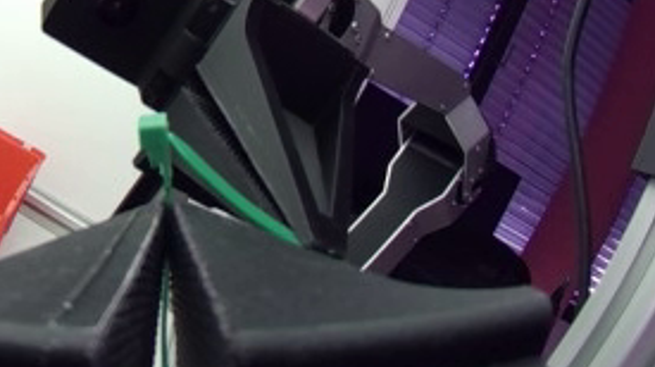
Given the surface at 332,337 and the surface at 291,101, the farther one from the lens is the surface at 291,101.
Given the surface at 553,160 and the surface at 498,256, the farther one from the lens is the surface at 553,160.
Given the surface at 29,48 and the surface at 298,96, the farther one from the lens is the surface at 29,48.
In camera coordinates, the surface at 260,156 has a depth of 13 cm.
The direct distance between the surface at 29,48 and the surface at 260,156 works out to 76 cm.
